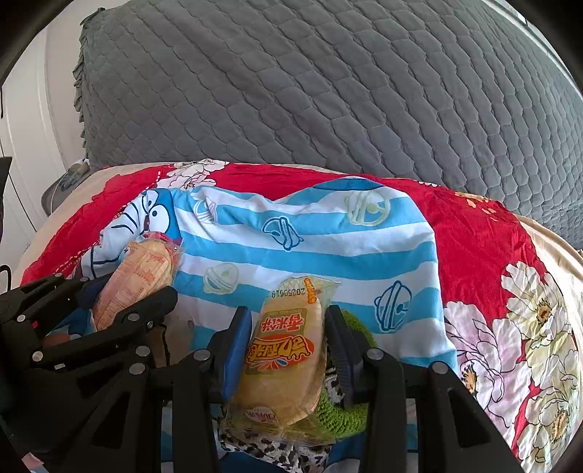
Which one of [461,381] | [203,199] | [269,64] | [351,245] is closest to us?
[461,381]

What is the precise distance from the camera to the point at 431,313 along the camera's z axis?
4.34 inches

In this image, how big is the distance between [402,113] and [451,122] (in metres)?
0.105

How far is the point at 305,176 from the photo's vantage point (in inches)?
11.95

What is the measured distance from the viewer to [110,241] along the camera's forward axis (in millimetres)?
167

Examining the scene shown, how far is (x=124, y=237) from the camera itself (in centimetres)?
18.1

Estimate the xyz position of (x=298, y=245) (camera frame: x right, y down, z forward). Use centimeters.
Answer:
(0.8, -0.8, 19.4)

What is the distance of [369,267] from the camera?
176 millimetres

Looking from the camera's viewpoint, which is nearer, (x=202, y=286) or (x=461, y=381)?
(x=461, y=381)

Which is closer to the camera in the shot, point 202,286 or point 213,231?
point 202,286

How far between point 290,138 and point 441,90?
0.311 meters

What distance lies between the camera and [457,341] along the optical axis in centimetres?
13.4

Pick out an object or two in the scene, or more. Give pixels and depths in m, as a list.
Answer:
- red floral bedspread (474, 233): 0.207 m
- yellow snack pack (288, 349): 0.092 m

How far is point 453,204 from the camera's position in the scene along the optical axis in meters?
0.247

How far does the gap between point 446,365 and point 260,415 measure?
7.5 centimetres

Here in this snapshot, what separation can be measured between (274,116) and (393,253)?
0.328 metres

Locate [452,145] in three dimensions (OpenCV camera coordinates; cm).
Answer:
(31.2, -21.0, 30.7)

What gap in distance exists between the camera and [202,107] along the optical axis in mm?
350
